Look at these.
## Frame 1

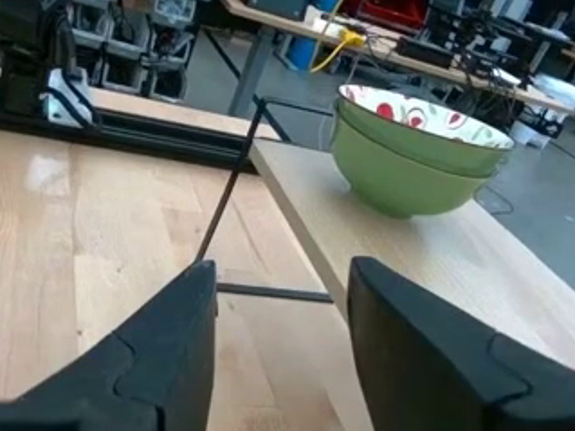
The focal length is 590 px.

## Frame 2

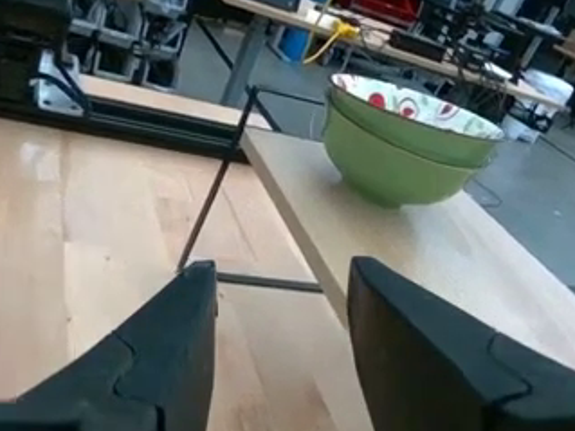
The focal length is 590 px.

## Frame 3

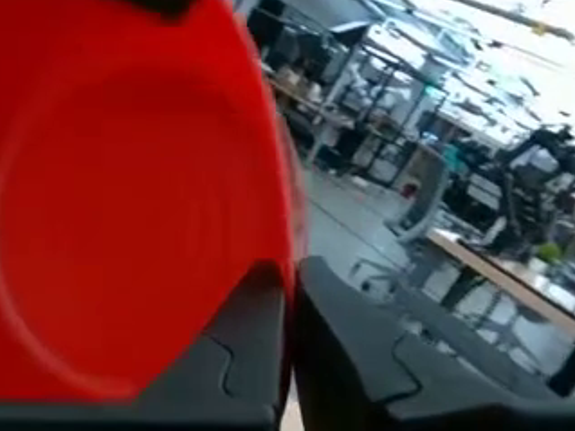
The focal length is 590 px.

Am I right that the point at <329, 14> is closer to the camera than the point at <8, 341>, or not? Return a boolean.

False

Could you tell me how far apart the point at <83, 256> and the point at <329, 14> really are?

217 inches

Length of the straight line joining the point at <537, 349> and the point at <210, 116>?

125 inches

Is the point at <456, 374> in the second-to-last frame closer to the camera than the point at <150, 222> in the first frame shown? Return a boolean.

True

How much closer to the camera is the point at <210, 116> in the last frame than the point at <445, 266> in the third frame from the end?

9 inches

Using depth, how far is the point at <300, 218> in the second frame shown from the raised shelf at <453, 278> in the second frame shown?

4 inches

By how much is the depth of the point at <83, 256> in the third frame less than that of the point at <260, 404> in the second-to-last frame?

10 inches

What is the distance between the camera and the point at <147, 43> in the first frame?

87 inches

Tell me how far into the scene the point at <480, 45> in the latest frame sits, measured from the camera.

197 inches

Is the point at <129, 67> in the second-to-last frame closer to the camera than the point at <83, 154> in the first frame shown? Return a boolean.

False

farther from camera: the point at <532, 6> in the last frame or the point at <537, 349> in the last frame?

The point at <532, 6> in the last frame

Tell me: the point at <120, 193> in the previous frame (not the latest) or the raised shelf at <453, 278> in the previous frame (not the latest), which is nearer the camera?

The raised shelf at <453, 278> in the previous frame (not the latest)

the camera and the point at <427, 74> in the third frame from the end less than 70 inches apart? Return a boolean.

False

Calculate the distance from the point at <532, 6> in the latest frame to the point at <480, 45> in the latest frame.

19 inches

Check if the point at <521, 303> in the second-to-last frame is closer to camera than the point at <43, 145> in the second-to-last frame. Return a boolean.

True

